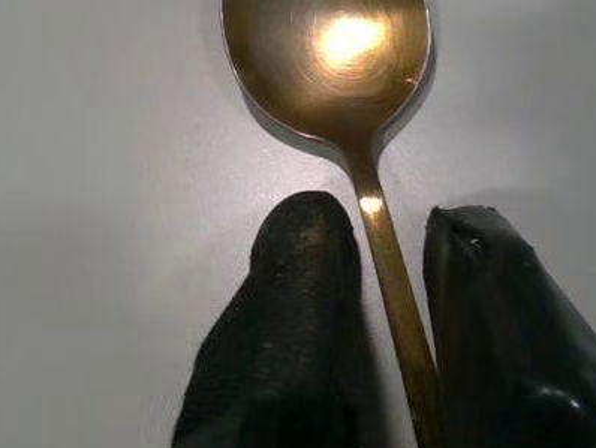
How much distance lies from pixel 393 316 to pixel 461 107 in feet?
0.148

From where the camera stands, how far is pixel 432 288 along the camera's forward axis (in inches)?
3.44

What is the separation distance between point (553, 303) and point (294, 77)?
61mm

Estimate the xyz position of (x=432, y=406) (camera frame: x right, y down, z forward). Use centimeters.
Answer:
(2.0, 2.7, 9.2)

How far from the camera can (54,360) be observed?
116 millimetres

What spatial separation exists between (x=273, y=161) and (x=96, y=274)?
0.130 feet

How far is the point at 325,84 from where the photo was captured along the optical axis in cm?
10.8

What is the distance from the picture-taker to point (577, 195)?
109 millimetres

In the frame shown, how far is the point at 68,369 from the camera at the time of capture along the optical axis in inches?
4.53

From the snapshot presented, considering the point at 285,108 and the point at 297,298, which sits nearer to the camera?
the point at 297,298

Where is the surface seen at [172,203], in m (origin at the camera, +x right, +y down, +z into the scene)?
(-0.024, -0.004, 0.120)

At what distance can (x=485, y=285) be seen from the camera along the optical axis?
76mm

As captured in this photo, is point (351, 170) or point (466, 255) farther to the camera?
point (351, 170)

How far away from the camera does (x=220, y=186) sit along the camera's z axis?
0.391ft

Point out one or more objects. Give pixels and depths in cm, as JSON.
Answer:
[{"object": "gold spoon", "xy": [327, 17], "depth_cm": 11.0}]

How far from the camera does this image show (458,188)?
0.114 meters

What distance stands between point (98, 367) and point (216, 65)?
0.204 ft
